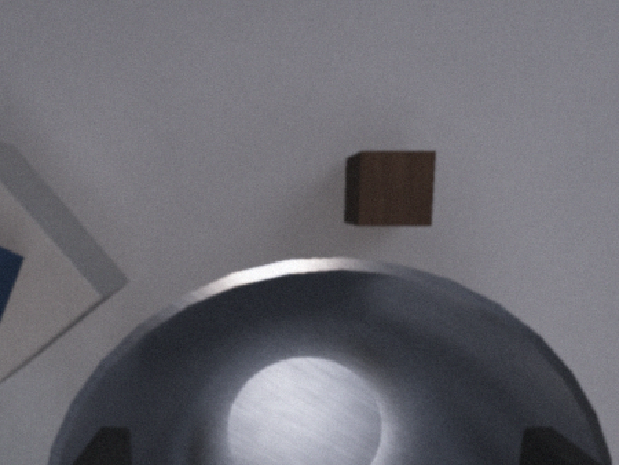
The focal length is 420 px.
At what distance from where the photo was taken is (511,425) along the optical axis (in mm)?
153

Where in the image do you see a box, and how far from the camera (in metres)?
(2,216), 0.128 metres

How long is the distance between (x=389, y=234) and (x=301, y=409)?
0.08 metres

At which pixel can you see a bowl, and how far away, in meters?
(330, 440), 0.178 meters

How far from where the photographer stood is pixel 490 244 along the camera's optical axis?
7.24 inches

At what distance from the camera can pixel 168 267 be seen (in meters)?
0.17

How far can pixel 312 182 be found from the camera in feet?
0.57

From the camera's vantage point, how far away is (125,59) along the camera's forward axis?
161mm

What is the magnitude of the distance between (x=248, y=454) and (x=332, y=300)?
0.08m

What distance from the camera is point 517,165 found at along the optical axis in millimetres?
183

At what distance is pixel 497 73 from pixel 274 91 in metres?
0.09

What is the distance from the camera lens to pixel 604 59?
7.23 inches

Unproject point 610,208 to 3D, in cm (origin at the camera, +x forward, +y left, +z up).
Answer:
(18.9, -12.1, 0.9)

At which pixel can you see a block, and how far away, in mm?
(389, 187), 151 mm

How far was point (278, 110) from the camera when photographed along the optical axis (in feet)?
0.56

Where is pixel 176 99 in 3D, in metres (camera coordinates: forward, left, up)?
(0.164, 0.052, 0.052)
